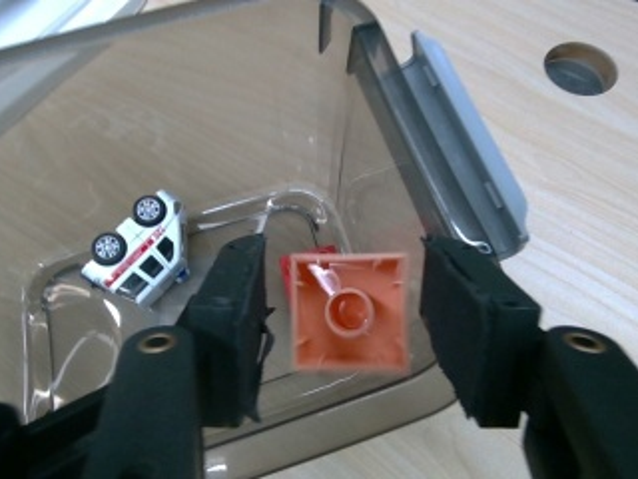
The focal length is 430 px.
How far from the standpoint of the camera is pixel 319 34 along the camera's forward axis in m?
0.177

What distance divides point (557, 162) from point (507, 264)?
8.2 centimetres

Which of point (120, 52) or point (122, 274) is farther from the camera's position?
point (122, 274)

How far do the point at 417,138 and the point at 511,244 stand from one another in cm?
4.5

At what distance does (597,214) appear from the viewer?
0.269 meters

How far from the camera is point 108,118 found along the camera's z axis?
0.204 meters

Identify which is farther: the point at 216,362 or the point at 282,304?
the point at 282,304

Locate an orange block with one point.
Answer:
(345, 310)

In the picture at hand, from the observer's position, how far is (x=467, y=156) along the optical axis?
5.86 inches

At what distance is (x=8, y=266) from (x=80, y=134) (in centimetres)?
10.3

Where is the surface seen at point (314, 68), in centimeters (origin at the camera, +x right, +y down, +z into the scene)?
(-0.2, -7.6, 19.4)

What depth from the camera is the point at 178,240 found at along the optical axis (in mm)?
228

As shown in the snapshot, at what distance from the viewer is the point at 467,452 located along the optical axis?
219mm

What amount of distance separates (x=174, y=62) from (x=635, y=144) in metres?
0.290

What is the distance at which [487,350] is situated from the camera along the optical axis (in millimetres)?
72

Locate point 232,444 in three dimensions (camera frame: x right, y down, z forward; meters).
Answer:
(-0.021, 0.050, 0.105)

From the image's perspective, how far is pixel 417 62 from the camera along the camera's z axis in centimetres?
17.2

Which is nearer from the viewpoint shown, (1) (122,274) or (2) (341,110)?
(2) (341,110)
